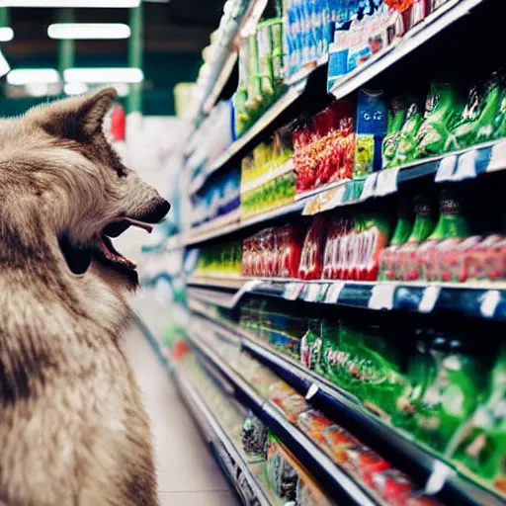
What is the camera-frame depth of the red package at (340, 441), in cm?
230.7
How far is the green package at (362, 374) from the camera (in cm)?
217.0
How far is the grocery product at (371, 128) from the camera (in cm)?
228.1
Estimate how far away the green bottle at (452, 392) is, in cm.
165.3
